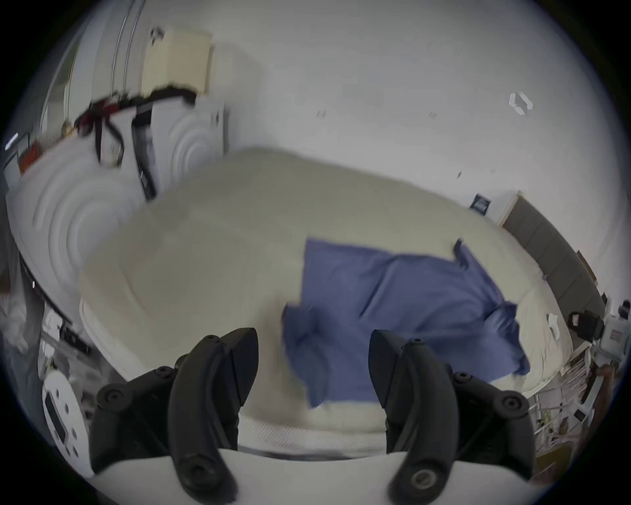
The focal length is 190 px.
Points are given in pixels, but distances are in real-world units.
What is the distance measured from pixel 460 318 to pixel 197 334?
54.5 centimetres

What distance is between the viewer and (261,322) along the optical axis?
0.296m

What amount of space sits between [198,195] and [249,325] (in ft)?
1.769

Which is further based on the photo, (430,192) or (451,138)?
(430,192)

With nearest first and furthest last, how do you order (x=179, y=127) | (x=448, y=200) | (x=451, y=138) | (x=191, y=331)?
(x=191, y=331)
(x=179, y=127)
(x=451, y=138)
(x=448, y=200)

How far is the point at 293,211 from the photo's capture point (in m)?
0.560

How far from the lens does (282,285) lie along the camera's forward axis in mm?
357

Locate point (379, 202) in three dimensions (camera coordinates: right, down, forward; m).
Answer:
(0.262, -0.211, 0.726)

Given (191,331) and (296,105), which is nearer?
(191,331)

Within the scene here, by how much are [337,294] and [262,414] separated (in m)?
0.249

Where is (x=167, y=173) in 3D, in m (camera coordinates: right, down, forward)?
(-0.661, -0.358, 0.608)

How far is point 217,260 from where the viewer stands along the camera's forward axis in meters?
0.377

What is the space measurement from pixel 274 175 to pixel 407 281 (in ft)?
2.280

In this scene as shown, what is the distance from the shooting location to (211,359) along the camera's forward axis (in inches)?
2.54

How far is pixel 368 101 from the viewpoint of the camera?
80.0 cm

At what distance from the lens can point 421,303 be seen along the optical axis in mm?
358

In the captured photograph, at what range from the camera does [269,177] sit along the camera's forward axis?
0.755 meters

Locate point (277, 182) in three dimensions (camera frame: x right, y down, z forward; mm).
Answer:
(-158, -292, 722)

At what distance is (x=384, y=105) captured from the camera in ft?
2.619

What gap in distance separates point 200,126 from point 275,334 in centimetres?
103.9

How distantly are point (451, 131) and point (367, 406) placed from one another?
4.460 feet

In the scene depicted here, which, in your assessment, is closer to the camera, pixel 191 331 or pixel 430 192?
pixel 191 331

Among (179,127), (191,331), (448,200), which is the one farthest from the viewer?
(448,200)
